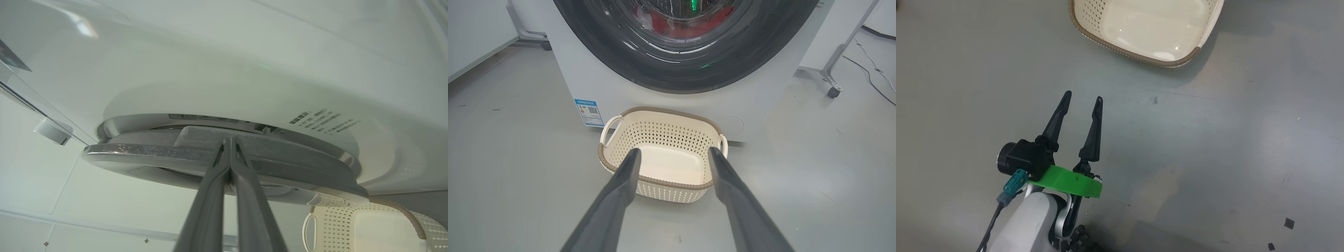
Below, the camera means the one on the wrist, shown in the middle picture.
[INFO] the blue sticker at (x=589, y=112) longest dimension (mm): 85
[INFO] range the basket at (x=665, y=112) to the blue sticker at (x=589, y=112) (mm): 214
